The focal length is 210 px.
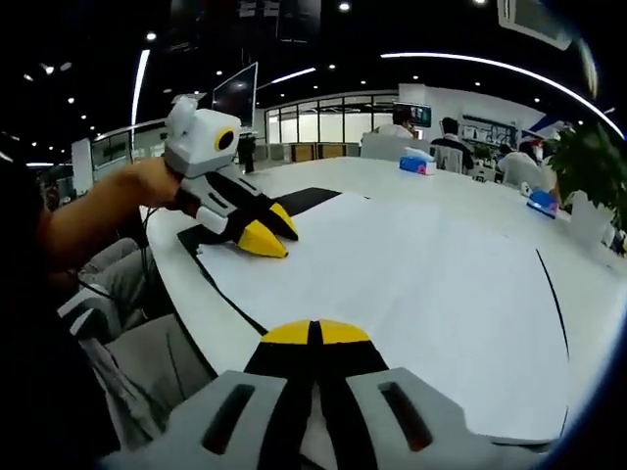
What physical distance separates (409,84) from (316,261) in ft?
18.645

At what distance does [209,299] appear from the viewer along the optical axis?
153 mm

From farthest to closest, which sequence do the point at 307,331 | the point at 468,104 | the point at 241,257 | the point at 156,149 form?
the point at 156,149 → the point at 468,104 → the point at 241,257 → the point at 307,331

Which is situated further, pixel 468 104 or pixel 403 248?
pixel 468 104

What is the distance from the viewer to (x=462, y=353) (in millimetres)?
85

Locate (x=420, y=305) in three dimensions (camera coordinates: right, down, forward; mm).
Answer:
(78, 54, 131)

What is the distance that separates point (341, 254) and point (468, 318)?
136 millimetres

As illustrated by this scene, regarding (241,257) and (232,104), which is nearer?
(241,257)

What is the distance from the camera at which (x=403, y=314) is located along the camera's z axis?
4.93 inches

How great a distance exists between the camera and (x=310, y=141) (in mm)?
5617

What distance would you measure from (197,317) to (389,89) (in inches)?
245.21

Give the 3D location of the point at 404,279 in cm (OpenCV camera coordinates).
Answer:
(7.7, 4.1, 16.2)

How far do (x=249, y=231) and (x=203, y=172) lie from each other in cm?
8.4

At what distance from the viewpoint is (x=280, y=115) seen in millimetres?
5338

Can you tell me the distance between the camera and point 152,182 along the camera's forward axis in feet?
0.542

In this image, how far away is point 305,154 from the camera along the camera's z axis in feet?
18.909

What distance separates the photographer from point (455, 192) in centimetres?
47.6

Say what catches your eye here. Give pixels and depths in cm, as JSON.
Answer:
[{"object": "document", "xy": [411, 285], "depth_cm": 15.3}]
